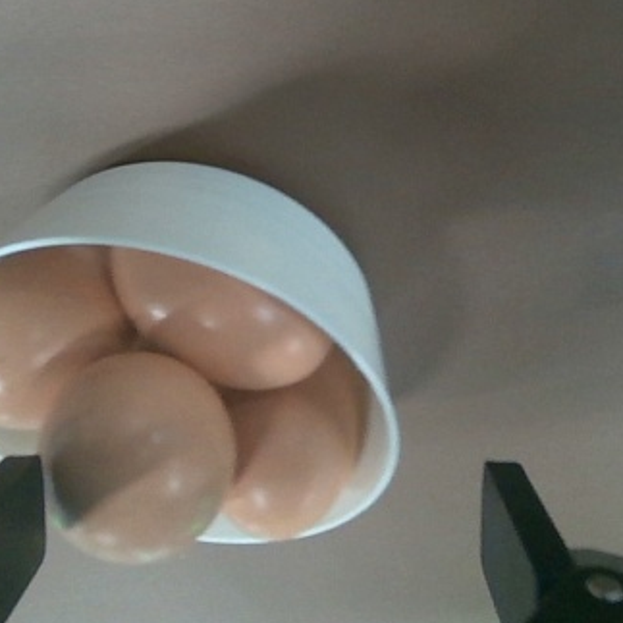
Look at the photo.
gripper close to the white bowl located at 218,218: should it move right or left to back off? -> right
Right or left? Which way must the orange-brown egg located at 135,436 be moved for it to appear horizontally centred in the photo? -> right
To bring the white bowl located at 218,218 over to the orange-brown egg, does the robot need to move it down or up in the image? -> down
